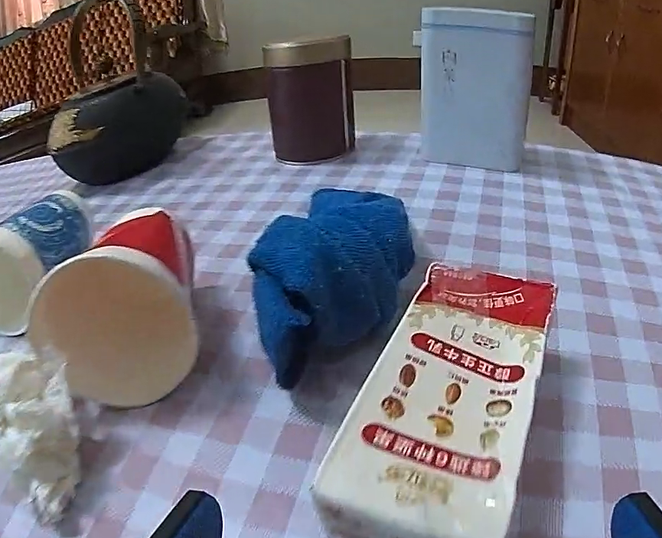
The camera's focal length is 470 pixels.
Operator: Looking at this photo, what's the depth of point x=494, y=308? Answer in cm. Roughly is fine. Tell me briefly.
Robot: 16 centimeters from the camera.
Operator: Looking at this photo, what's the depth of point x=425, y=76? Answer in cm. Roughly is fine. Tell me briefly.
Robot: 33 centimeters from the camera.
Operator: Looking at this photo, what's the depth of point x=446, y=277? Answer in cm. Roughly is fine. Tell me briefly.
Robot: 17 centimeters from the camera.
Operator: Looking at this photo, what's the depth of point x=460, y=300? Answer in cm. Roughly is fine. Tell me briefly.
Robot: 16 centimeters from the camera.
Operator: Looking at this photo, what's the depth of point x=507, y=440? Answer in cm. Roughly is fine. Tell me briefly.
Robot: 11 centimeters from the camera.
Operator: Looking at this photo, what's the depth of point x=233, y=220? Answer in cm. Roughly is fine. Tell me briefly.
Robot: 31 centimeters from the camera.
